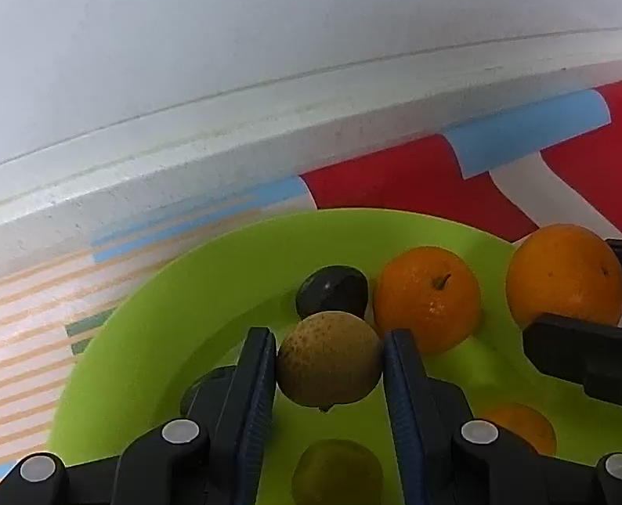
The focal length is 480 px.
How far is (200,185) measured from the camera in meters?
0.213

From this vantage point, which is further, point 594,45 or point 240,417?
point 594,45

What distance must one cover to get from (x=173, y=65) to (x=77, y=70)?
41mm

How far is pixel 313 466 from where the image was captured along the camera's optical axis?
13.2 cm

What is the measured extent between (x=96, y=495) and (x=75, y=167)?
0.523ft

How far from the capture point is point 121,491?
0.064 meters

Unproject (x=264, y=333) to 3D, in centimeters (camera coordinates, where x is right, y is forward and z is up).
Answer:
(-1.2, 12.0, -2.0)

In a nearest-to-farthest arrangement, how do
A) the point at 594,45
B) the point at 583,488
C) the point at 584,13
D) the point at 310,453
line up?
1. the point at 583,488
2. the point at 310,453
3. the point at 584,13
4. the point at 594,45

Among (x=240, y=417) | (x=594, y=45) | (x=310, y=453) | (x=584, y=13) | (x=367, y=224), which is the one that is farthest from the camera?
(x=594, y=45)

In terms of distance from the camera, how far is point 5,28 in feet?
0.450

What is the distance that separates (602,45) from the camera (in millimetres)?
295

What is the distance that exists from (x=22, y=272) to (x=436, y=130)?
0.744ft

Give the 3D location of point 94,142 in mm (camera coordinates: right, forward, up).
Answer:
(-94, 189, 46)

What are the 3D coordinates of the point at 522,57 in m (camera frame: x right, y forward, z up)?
(0.135, 0.267, 0.123)

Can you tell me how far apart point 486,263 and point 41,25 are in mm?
203

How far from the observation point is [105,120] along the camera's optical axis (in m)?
0.185

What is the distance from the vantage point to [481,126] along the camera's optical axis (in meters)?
0.262

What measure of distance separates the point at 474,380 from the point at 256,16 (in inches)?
6.76

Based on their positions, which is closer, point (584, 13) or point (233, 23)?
point (233, 23)

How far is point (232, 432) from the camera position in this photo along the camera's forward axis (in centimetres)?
8.2

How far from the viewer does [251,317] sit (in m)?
0.185

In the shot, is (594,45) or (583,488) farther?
(594,45)
